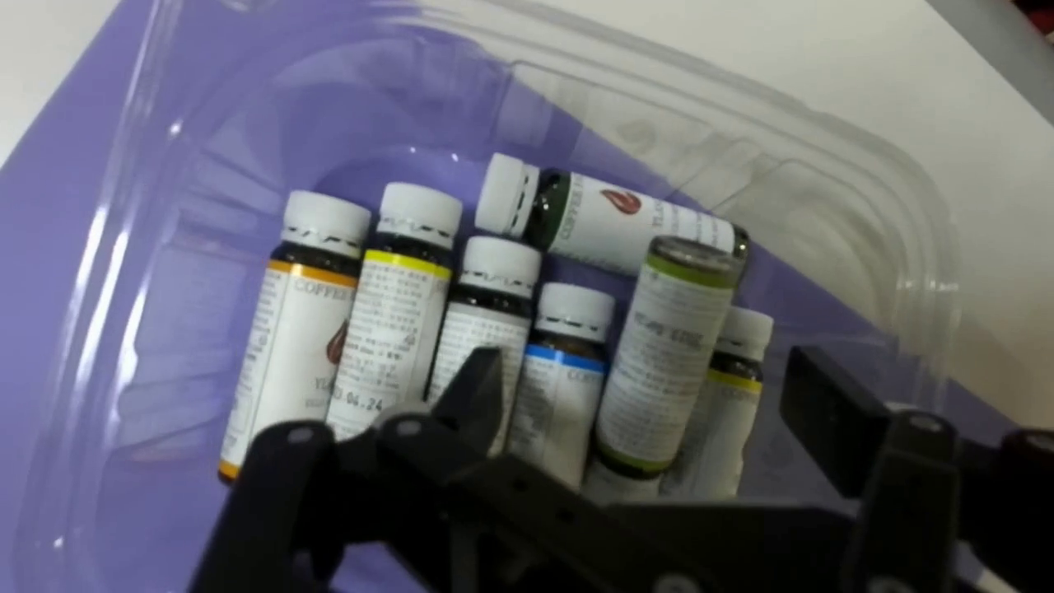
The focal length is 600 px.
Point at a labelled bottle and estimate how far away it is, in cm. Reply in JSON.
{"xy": [298, 332], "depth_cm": 15.5}
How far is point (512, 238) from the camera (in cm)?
17.2
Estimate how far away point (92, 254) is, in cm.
16.6
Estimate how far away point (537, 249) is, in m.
0.172
